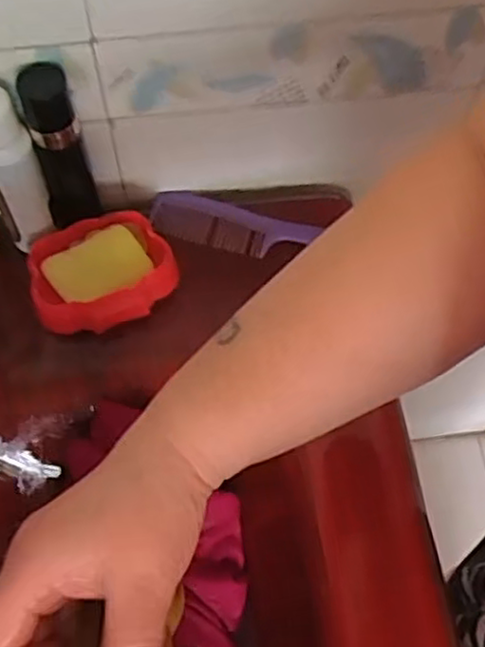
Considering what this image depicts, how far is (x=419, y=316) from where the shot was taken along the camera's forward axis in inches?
12.80

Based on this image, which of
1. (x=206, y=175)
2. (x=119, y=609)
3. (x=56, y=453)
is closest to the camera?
(x=119, y=609)

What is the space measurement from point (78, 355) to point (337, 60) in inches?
12.14

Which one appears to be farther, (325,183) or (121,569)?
(325,183)

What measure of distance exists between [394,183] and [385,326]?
0.07 metres

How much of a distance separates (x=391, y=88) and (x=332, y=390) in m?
0.34

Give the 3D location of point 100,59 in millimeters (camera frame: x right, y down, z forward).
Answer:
(-102, -187, 516)

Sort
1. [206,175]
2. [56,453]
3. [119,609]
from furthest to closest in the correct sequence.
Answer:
[206,175], [56,453], [119,609]

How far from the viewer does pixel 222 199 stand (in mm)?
652

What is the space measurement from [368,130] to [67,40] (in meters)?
0.25

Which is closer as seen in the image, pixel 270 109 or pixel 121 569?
pixel 121 569

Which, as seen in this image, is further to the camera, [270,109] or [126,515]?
[270,109]

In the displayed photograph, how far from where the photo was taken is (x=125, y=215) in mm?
601

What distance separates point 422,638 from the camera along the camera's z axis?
676mm

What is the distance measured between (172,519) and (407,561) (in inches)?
18.79

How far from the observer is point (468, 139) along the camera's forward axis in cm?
33.1

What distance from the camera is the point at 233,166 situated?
624mm

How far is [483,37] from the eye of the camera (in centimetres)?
54.5

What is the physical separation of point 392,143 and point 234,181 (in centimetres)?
14.2

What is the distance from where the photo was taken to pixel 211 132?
1.934 feet

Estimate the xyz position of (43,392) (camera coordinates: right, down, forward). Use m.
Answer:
(-0.166, 0.058, 0.576)

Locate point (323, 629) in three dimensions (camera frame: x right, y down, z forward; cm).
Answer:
(8.0, 30.5, 67.6)

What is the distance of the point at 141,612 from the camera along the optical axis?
0.28m
